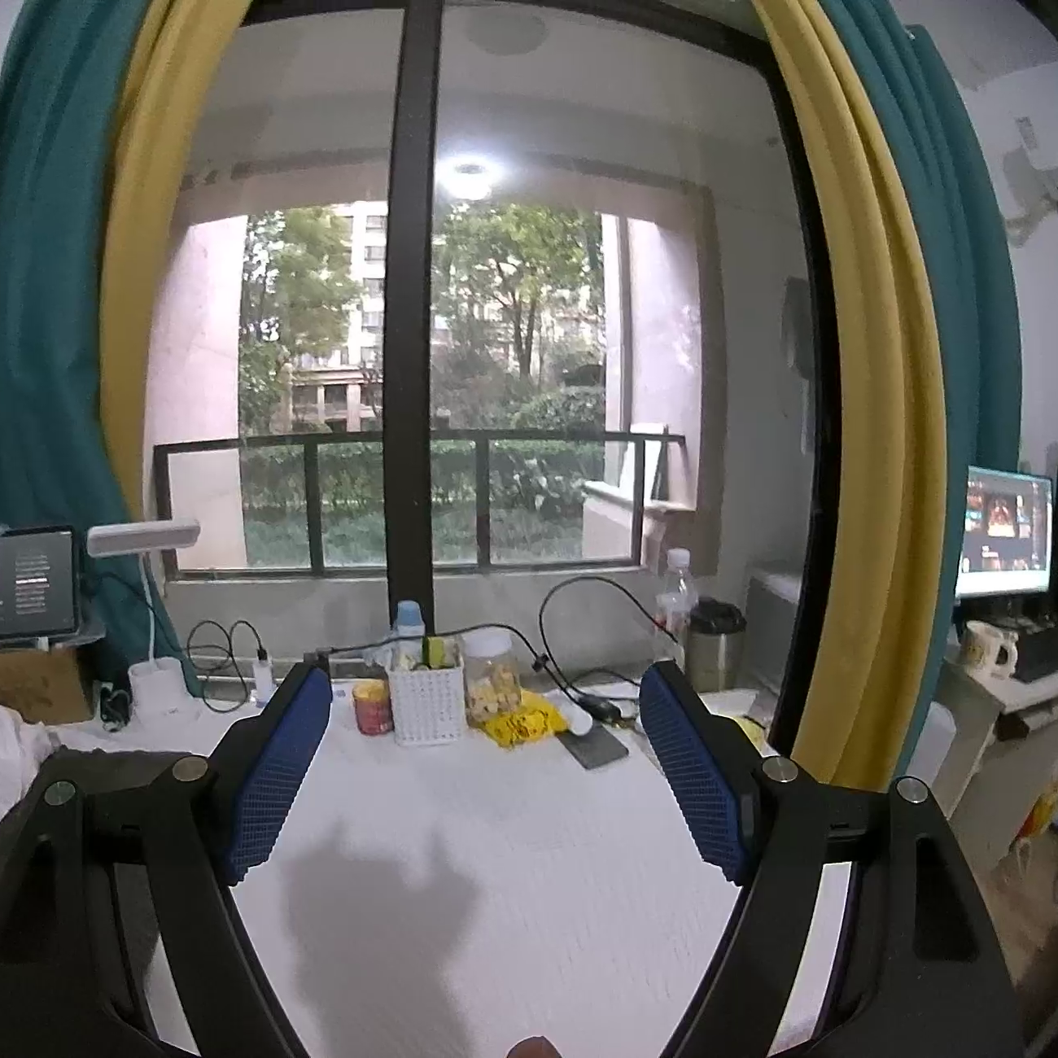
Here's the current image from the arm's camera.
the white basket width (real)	9.4 centimetres
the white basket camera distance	61.2 centimetres
